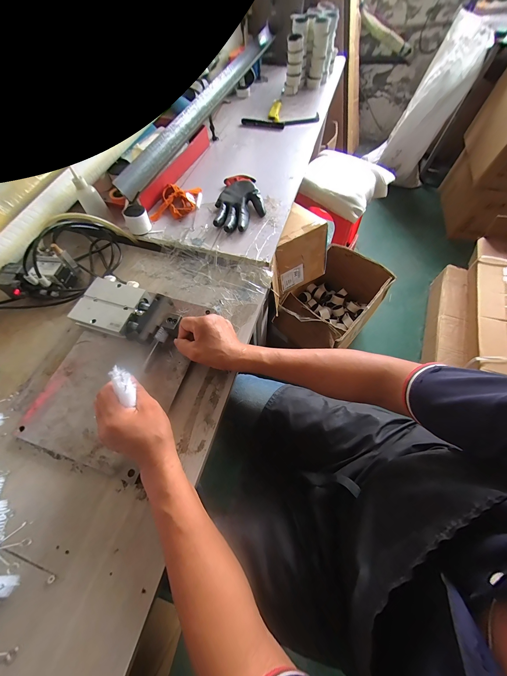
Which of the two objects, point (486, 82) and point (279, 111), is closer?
point (279, 111)

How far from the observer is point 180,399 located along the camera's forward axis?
0.412 meters

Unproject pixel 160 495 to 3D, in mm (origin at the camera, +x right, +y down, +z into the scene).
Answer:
(-118, 200, 304)

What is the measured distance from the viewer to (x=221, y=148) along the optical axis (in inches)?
29.92

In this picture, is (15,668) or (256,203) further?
(256,203)

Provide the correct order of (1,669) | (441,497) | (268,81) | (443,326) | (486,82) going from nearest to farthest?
1. (441,497)
2. (1,669)
3. (268,81)
4. (443,326)
5. (486,82)

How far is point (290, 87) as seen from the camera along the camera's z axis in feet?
2.946

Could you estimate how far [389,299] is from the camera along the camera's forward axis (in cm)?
137.3

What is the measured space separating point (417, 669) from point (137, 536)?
1.041 ft

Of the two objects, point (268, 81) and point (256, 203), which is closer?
point (256, 203)

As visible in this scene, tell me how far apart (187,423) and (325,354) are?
25.1cm

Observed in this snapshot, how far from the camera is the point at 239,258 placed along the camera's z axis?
53.2 cm

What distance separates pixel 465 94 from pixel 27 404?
2.347 m

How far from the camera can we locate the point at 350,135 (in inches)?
71.75

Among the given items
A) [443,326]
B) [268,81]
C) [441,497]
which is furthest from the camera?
[443,326]

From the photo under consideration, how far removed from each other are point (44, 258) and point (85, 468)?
41.6cm

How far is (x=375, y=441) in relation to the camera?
448 millimetres

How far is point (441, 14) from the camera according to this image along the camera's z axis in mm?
1524

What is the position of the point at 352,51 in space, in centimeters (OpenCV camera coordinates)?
(62.6, -181.5, 151.6)

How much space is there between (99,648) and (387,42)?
304.0cm

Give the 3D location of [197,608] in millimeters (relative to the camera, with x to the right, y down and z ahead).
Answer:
(-60, 290, 257)

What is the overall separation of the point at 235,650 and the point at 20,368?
20.97 inches

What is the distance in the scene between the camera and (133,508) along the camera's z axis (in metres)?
0.342
